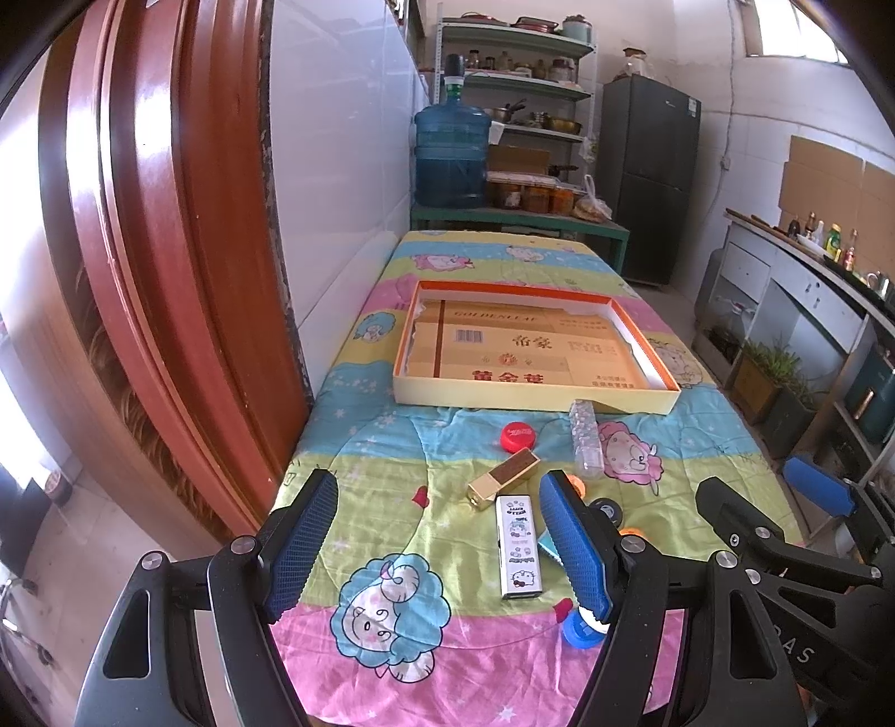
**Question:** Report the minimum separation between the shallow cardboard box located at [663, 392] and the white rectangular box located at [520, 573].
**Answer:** 10.1 cm

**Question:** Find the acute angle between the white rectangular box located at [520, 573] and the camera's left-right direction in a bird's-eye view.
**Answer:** 89 deg

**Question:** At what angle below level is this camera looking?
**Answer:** 36 deg

